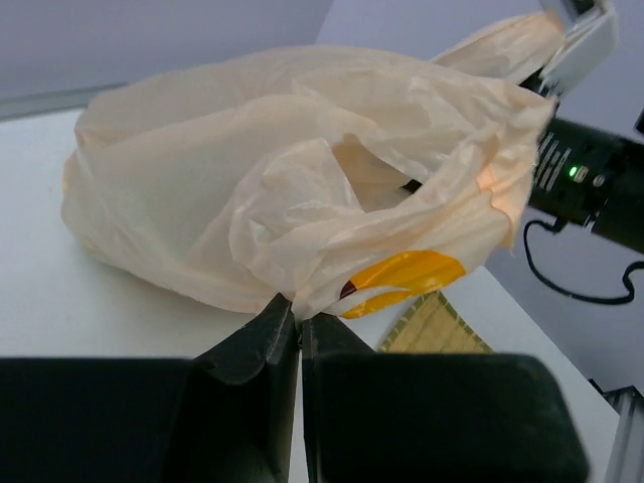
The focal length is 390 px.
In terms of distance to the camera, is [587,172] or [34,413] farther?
[587,172]

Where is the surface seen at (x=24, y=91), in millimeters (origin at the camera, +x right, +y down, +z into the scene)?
(-309, -165, 410)

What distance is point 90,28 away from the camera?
402 millimetres

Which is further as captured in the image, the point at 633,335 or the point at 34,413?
the point at 633,335

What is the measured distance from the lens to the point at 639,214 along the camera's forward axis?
20.9 cm

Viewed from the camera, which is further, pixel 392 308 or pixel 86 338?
pixel 392 308

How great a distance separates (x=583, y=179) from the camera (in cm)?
22.0

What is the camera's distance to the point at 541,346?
54.9 cm

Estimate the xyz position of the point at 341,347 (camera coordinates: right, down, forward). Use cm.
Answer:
(0.5, 2.2, 8.5)

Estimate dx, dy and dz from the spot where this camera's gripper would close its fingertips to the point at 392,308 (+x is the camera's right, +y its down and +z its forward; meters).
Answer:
(0.095, 0.055, 0.319)

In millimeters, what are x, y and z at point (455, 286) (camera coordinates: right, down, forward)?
(189, 53, 541)

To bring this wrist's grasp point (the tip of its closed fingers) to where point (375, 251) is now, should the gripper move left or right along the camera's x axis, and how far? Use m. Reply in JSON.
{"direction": "right", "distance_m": 0.023}

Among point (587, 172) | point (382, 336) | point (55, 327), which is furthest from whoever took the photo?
point (382, 336)

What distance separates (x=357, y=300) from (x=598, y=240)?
550mm

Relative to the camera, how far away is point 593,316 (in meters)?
0.571

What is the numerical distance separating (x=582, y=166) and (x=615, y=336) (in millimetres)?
477

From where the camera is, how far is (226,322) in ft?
1.239

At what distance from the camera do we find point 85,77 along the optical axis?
0.443m

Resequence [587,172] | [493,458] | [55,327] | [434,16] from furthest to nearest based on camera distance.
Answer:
[434,16] → [55,327] → [587,172] → [493,458]

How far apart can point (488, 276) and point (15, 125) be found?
62.2 centimetres

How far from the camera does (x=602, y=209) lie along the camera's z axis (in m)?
0.218

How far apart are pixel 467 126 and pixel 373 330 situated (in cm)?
32.2

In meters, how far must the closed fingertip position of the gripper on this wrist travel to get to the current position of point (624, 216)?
0.188

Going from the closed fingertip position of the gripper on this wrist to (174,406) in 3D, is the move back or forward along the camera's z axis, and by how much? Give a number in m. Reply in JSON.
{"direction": "back", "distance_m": 0.115}

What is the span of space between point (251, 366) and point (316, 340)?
0.020m

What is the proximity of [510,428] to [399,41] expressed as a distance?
0.640 metres

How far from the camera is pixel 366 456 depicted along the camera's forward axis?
1.15 inches
